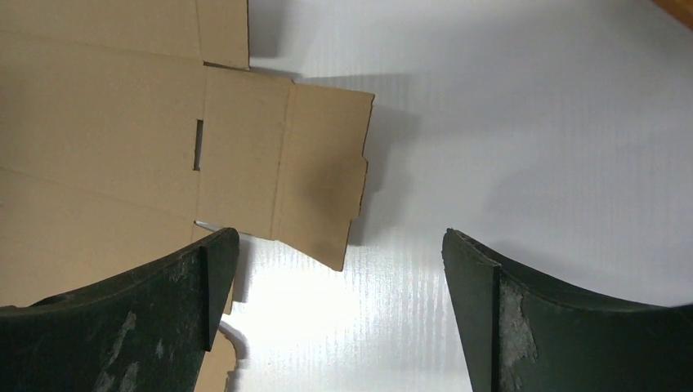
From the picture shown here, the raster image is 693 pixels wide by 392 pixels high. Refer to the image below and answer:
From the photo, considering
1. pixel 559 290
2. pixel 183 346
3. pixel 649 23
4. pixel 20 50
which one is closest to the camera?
pixel 559 290

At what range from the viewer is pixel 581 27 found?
156mm

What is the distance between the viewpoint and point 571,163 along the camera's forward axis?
0.162m

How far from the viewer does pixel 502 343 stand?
0.296 ft

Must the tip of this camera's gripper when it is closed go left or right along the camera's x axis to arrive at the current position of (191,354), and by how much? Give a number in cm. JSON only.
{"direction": "left", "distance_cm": 4.4}

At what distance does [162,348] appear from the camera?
9.1cm

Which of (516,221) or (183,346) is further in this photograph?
(516,221)

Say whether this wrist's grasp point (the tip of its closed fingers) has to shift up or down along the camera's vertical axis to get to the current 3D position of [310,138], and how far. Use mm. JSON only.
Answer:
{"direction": "up", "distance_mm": 48}

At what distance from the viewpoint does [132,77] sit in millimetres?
213

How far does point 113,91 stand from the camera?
8.55 inches

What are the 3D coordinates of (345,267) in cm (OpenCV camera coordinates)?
(-0.4, 4.0, 19.2)

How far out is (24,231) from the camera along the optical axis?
0.246m

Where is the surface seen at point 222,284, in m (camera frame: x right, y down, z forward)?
(-0.049, 0.034, 0.134)

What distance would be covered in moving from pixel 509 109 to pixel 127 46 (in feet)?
0.720

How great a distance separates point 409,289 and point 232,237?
94 millimetres

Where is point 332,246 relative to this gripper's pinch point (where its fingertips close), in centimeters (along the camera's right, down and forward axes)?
(-0.6, 0.9, 4.3)

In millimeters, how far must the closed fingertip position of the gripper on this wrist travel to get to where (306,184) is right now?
53

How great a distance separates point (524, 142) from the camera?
16.6cm

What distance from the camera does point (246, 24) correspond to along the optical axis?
0.191 meters

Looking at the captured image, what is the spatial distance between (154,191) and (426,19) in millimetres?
184

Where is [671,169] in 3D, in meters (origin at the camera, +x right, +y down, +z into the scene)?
(0.139, -0.011, 0.153)

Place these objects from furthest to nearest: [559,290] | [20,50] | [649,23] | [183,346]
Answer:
[20,50], [649,23], [183,346], [559,290]

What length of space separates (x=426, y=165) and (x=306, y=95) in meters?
0.073

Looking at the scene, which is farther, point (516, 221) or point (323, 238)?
point (323, 238)

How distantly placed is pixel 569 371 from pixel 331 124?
0.149m

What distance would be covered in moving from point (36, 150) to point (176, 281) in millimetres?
221

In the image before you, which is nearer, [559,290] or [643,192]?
[559,290]
